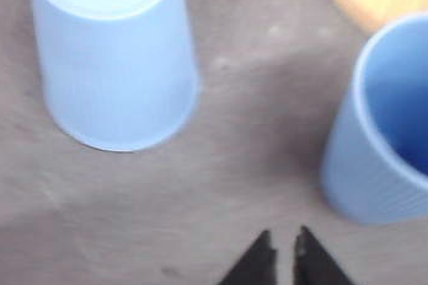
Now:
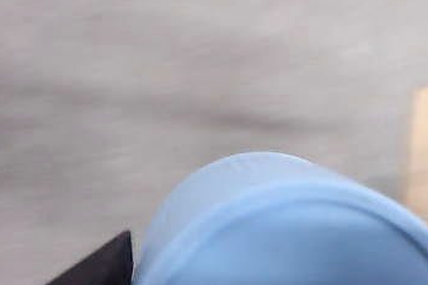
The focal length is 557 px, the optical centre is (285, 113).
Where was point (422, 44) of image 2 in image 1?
out of view
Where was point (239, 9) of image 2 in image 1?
out of view
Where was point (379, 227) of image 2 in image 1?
moved
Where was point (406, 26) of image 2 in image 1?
out of view
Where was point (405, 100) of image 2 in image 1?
out of view
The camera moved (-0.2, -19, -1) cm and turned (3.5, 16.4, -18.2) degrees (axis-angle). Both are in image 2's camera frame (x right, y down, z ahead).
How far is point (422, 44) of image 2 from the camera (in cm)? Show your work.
In image 1: out of view, so can't triangulate
Depth ≈ 62.7 cm
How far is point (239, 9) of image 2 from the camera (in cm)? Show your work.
In image 1: out of view, so can't triangulate
Depth ≈ 50.1 cm
